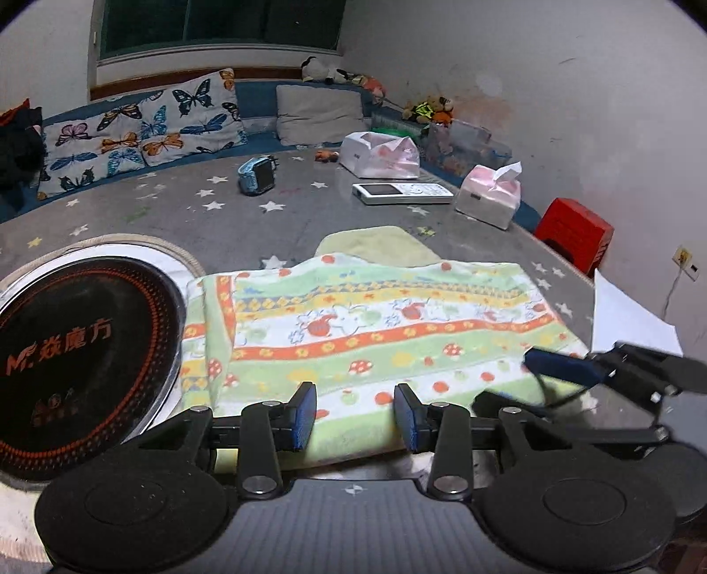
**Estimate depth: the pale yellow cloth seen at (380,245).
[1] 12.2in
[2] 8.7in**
[1]

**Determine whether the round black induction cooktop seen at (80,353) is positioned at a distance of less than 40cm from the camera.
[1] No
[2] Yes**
[2]

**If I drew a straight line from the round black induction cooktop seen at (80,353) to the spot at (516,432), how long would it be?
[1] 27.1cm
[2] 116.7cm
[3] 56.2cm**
[1]

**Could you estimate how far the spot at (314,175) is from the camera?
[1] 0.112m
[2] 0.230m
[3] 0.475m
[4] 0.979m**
[3]

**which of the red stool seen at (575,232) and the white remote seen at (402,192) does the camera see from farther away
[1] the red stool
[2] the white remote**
[1]

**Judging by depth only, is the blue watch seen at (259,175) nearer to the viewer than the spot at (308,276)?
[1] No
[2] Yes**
[1]

